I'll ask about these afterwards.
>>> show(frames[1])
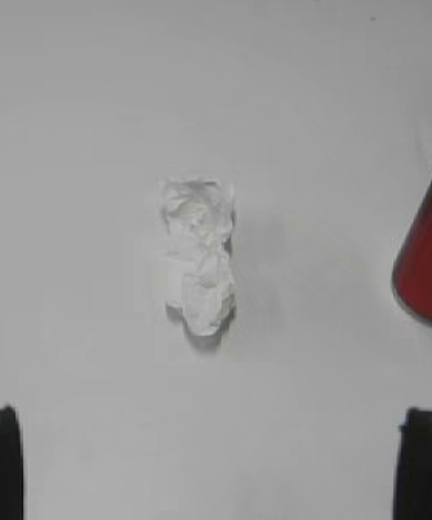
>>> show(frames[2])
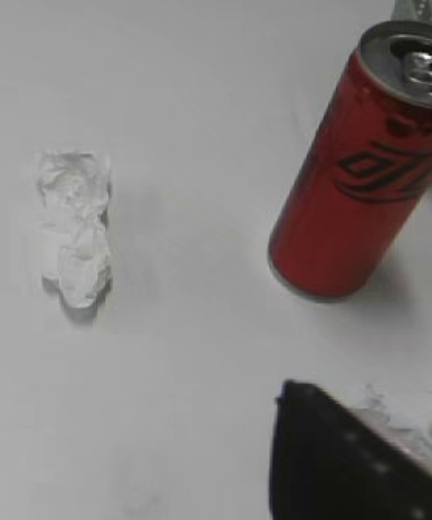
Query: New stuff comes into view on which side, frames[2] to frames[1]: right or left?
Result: Left.
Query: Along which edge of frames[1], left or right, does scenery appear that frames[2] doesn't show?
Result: Left.
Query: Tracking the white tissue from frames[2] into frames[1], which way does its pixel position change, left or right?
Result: Right.
